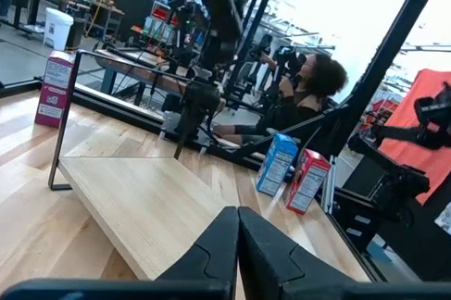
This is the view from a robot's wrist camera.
longest side of the blue box (millimetres) = 135
the blue box width across (millimetres) = 54
depth of the blue box (millimetres) = 639
